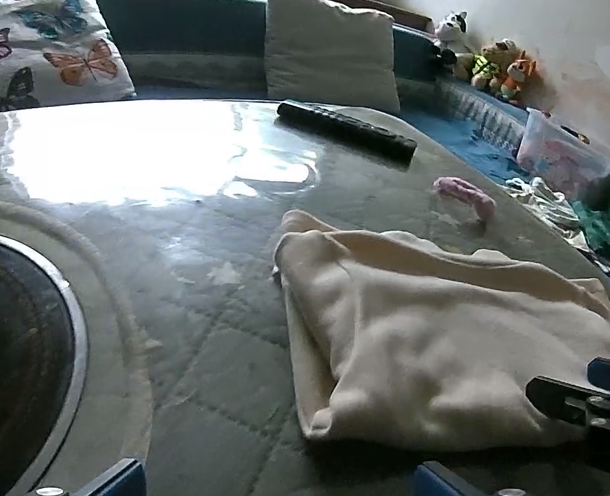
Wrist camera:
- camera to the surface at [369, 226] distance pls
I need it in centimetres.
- 39.6 centimetres.
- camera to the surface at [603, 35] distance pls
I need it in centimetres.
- 165.9 centimetres.
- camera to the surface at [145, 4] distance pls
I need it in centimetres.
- 156.4 centimetres.
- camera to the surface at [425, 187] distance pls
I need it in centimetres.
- 50.3 centimetres.
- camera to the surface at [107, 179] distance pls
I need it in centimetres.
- 36.5 centimetres.
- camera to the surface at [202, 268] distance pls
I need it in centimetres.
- 29.5 centimetres.
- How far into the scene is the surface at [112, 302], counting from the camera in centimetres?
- 25.0 centimetres.
